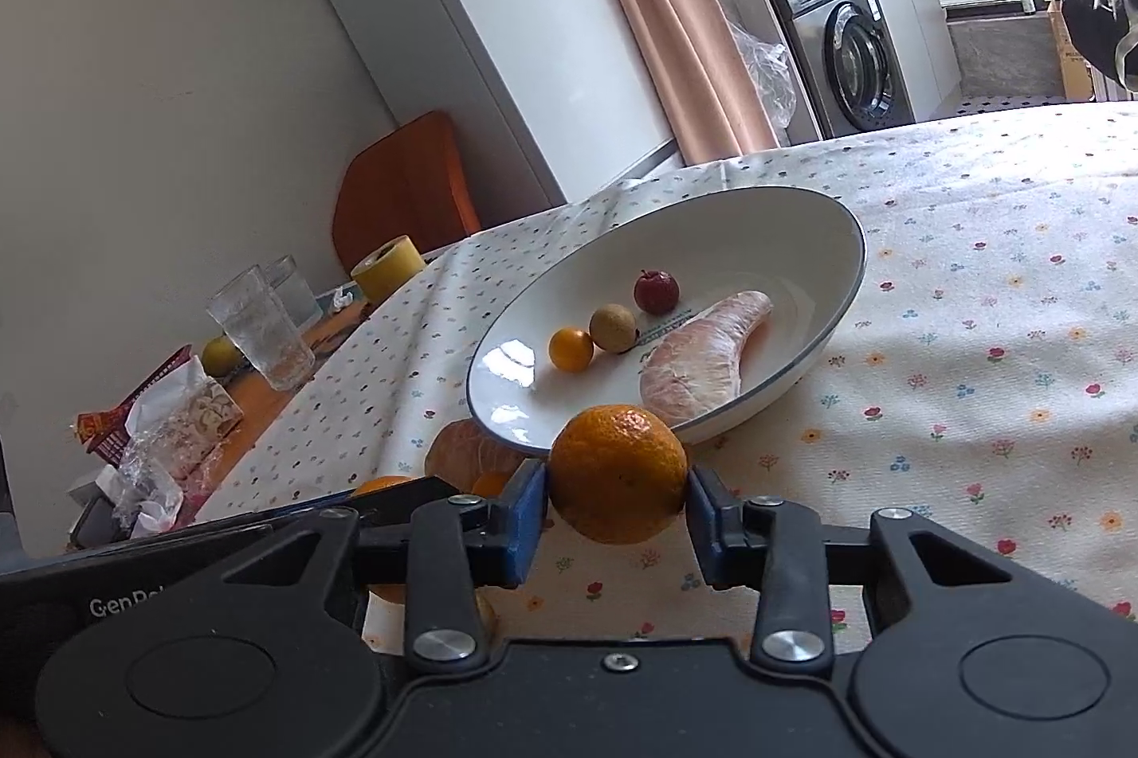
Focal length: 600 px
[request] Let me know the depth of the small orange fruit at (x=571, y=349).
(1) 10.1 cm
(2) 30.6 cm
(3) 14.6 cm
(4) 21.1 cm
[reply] 2
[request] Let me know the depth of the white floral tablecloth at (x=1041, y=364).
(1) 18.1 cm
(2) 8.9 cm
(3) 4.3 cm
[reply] 1
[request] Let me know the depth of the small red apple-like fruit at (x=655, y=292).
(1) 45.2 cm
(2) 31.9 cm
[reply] 2
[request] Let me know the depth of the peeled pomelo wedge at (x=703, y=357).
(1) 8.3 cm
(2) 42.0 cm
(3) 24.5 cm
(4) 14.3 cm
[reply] 3
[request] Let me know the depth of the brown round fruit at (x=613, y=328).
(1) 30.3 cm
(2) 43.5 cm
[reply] 1
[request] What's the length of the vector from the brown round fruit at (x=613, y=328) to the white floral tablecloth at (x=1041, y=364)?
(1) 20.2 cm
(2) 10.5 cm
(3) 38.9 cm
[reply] 1
